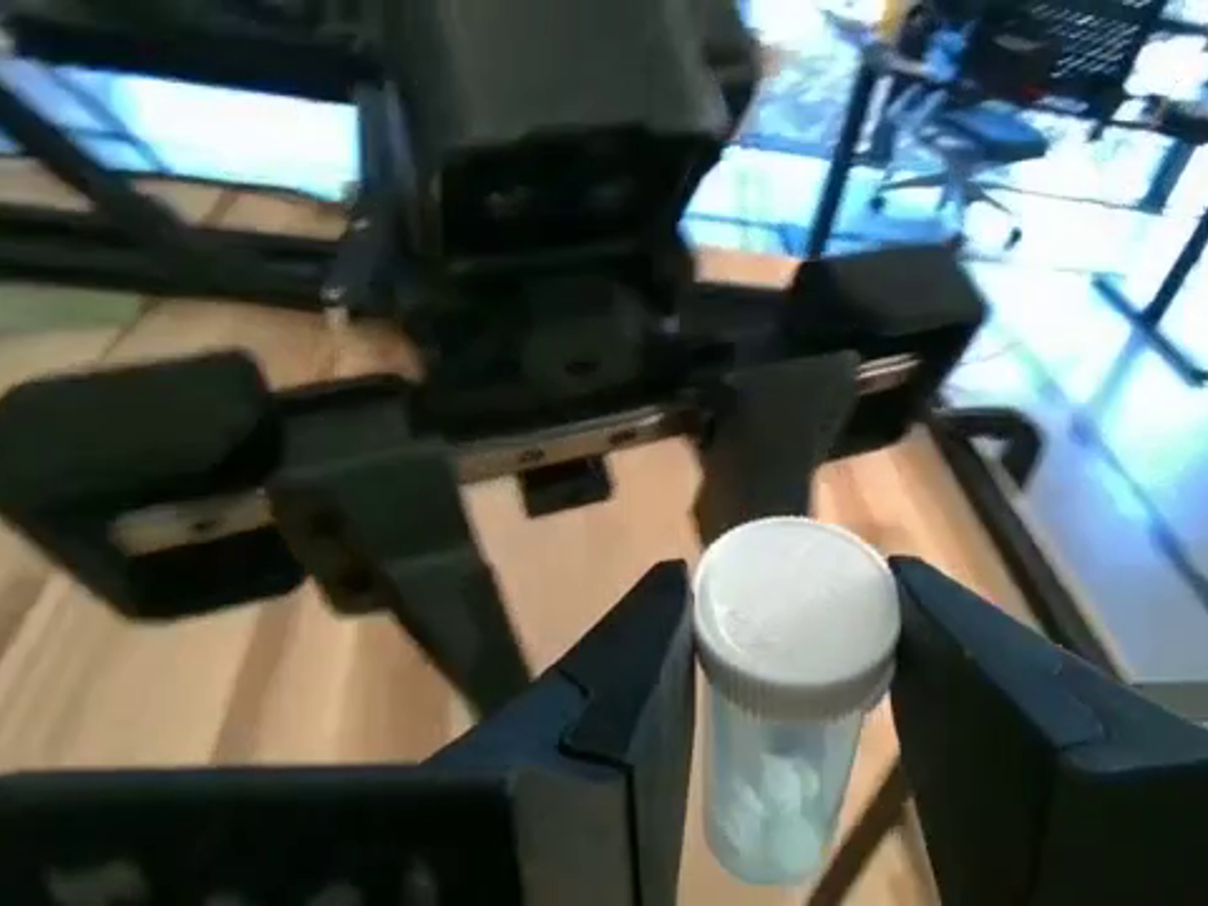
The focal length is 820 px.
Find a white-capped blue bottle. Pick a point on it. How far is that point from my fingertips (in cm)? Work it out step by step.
Where the fingertips would meet: at (796, 593), depth ≈ 10.9 cm
White-capped blue bottle: at (796, 605), depth ≈ 9.6 cm
Ahead = object depth - fingertip depth = 9.6 - 10.9 = -1.3 cm
Right of the fingertips ≈ -0.1 cm
Down from the fingertips ≈ -0.1 cm
Total distance = sqrt(ahead^2 + right^2 + down^2) = sqrt((-1.3)^2 + (-0.1)^2 + (-0.1)^2) = 1.3 cm
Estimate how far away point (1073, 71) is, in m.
2.137
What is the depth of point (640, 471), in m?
0.506
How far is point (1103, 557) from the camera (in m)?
1.929
